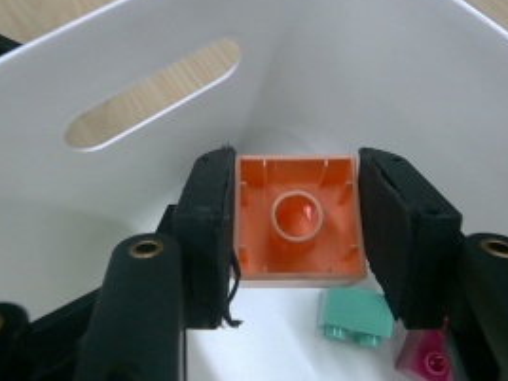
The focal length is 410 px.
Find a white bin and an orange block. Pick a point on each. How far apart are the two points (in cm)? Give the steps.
White bin: pixel (378, 67), depth ≈ 17.8 cm
Orange block: pixel (298, 249), depth ≈ 9.9 cm
Difference across the image ≈ 7.3 cm
Depth difference = 17.8 − 9.9 = 7.9 cm
Total distance = √(difference across the image² + depth difference²) = √(7.3² + 7.9²) = 10.8 cm
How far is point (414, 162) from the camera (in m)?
0.194
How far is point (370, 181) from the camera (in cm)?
9.3
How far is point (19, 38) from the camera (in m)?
0.330
